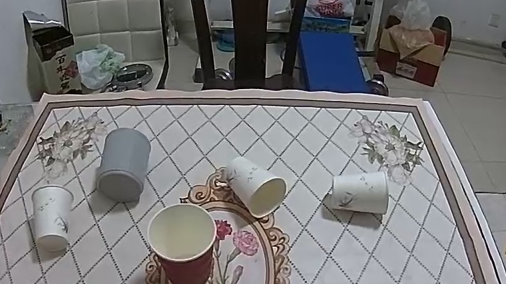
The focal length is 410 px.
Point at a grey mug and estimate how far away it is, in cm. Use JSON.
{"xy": [123, 163], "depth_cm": 64.2}
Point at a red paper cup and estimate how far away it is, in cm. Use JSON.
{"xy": [184, 248], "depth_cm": 50.5}
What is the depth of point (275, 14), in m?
2.35
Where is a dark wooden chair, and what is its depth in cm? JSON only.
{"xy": [250, 18], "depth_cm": 139.0}
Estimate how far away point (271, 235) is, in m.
0.64
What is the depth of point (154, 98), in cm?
88.9
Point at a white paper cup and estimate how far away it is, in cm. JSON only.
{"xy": [51, 216], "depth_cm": 58.7}
